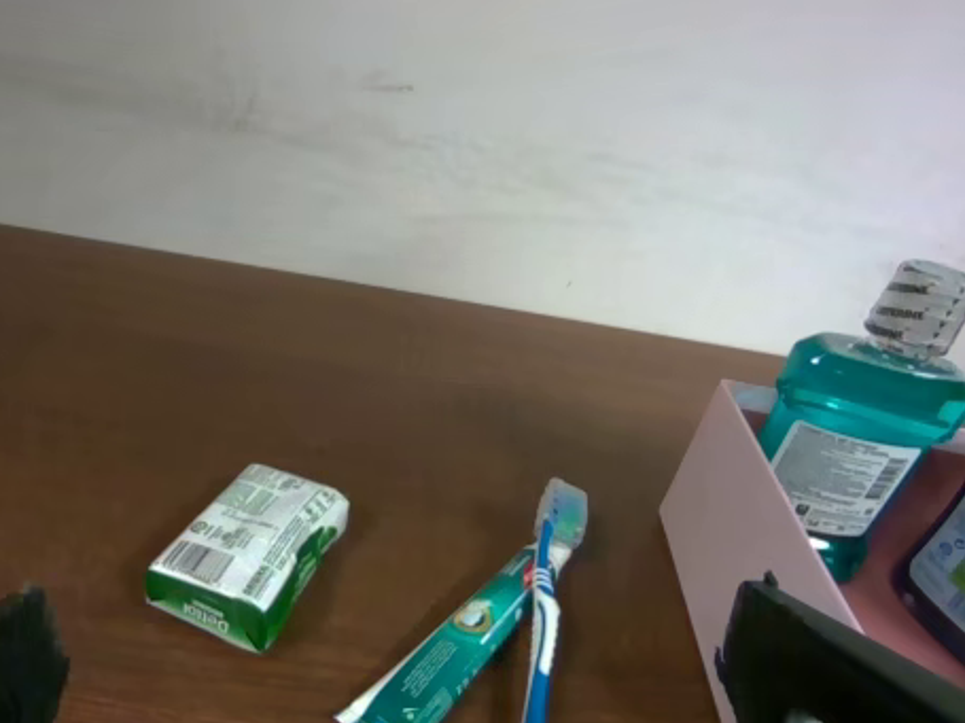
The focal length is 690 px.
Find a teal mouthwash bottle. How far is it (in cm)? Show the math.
Location: (874, 395)
Edges: (793, 347), (930, 447)
Apparent size = √((930 − 793)² + (447 − 347)²) = 170 px
Real size ≈ 7.5 cm
Depth = focal length × real size / apparent size = 690 × 7.5 / 170 = 30.4 cm
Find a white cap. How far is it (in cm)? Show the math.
Location: (917, 316)
Edges: (901, 343), (947, 267)
Apparent size = √((947 − 901)² + (343 − 267)²) = 89 px
Real size ≈ 3.5 cm
Depth = focal length × real size / apparent size = 690 × 3.5 / 89 = 27.1 cm
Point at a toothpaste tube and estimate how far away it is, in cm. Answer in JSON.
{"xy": [393, 715], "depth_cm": 25.7}
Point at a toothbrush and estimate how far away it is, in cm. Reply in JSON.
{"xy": [563, 512], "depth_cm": 34.2}
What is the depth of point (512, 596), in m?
0.304
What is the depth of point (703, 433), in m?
0.365
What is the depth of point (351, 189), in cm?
58.4
